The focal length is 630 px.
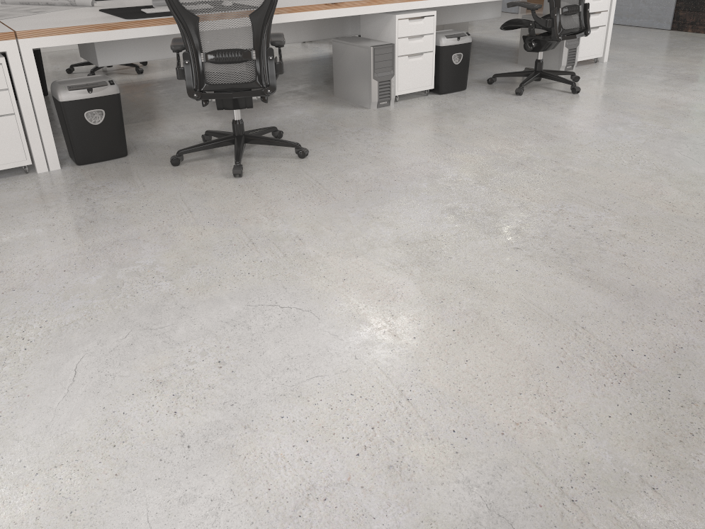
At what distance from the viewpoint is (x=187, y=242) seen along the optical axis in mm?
2724

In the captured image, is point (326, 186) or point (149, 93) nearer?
point (326, 186)

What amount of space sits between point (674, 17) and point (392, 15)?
506cm

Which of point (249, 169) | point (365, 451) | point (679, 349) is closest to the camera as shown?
point (365, 451)

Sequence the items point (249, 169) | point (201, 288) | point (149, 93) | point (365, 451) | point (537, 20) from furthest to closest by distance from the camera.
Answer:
point (149, 93) → point (537, 20) → point (249, 169) → point (201, 288) → point (365, 451)

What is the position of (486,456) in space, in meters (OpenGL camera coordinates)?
(0.34, -0.48, -1.60)

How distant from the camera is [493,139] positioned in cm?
393

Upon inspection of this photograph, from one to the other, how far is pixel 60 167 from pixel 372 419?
2770 mm

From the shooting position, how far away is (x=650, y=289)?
90.0 inches

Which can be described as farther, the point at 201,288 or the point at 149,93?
the point at 149,93

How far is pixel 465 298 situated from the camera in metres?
2.26

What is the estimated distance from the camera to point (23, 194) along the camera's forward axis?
3268 mm

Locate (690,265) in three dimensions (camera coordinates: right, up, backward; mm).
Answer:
(1314, -4, -2436)

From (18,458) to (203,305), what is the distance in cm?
78

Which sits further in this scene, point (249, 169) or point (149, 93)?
point (149, 93)

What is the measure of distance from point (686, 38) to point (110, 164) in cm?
670

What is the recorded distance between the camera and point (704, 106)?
4503 millimetres

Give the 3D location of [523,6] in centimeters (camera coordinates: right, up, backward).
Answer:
(131, 198, -471)

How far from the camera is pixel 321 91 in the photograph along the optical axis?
522 cm

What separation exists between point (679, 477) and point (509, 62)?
534 cm

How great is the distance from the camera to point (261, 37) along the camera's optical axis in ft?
10.7

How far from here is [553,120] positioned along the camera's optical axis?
4.27 meters

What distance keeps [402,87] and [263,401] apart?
11.5 feet
